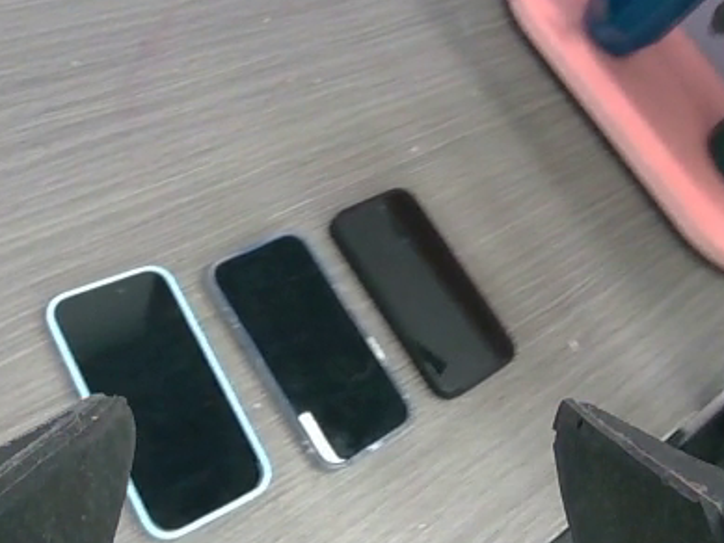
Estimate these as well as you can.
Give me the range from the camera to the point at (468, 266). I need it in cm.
Approximately 54.5cm.

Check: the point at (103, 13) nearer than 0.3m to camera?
Nope.

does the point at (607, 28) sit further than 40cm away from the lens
Yep.

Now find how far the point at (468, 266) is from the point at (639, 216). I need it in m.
Approximately 0.196m.

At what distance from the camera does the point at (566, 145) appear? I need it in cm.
Approximately 64.7cm.

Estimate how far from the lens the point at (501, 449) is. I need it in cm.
Approximately 48.4cm.

